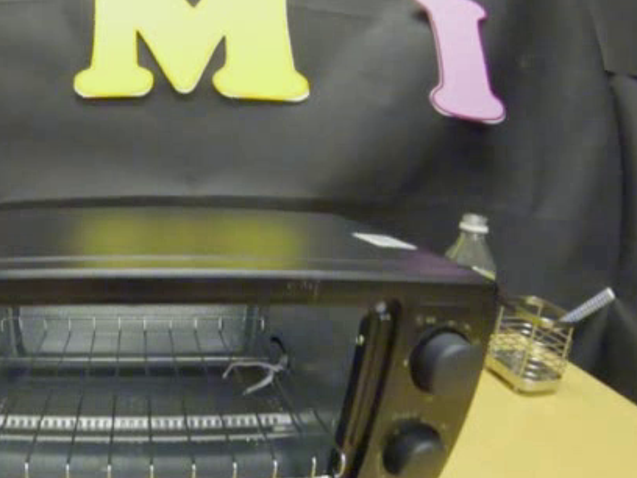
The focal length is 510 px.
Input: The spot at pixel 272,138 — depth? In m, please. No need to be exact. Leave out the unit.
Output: 0.71
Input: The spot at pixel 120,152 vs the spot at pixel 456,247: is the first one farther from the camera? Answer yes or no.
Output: Yes
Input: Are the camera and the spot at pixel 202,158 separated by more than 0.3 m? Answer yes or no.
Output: Yes
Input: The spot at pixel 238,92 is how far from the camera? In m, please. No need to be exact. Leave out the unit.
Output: 0.70
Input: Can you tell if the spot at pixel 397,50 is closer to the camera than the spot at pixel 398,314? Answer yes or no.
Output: No
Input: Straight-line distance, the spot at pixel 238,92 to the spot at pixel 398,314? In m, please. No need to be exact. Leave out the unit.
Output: 0.56
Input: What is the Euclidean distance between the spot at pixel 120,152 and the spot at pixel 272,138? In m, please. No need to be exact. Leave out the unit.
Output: 0.21
